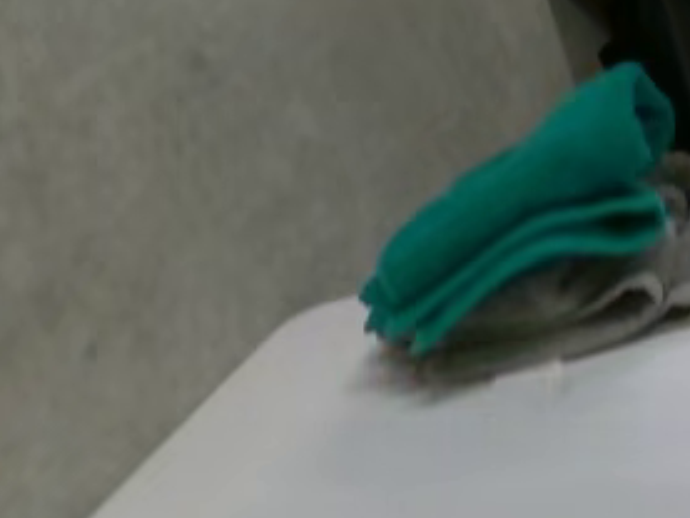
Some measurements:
In camera coordinates, the point at (207, 282) has a depth of 93.7 cm.
The depth at the point at (242, 70) is 104.4 cm.
Of the two, the point at (302, 357) and the point at (255, 170), the one nearest the camera is the point at (302, 357).
The point at (53, 417) sits 77.0 cm from the camera.
The distance between the lens and the point at (275, 113) is 107.1 cm.
Measured from the camera, the point at (292, 427) is 74.2 cm away.
The real-world distance between the point at (302, 357) and the point at (275, 113) is approximately 32.1 cm.
Going straight from the point at (242, 70) to the point at (292, 427) covers 45.3 cm.
